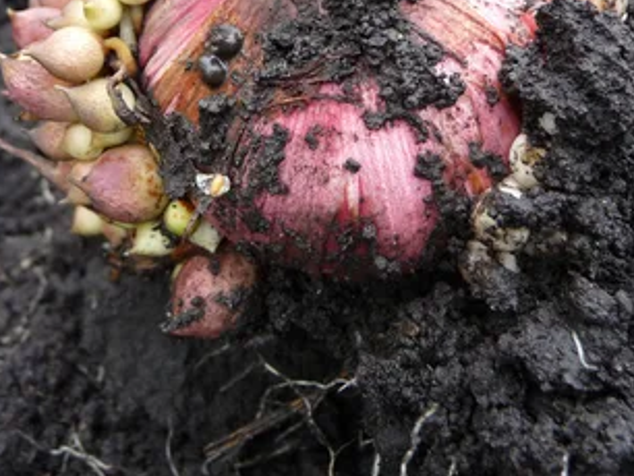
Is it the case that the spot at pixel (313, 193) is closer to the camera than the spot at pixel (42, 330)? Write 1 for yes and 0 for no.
1
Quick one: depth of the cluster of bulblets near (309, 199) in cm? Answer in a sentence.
The z-distance from the camera to the cluster of bulblets near (309, 199) is 17.9cm.
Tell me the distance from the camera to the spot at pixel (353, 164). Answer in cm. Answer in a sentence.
The depth of the spot at pixel (353, 164) is 17.8cm.
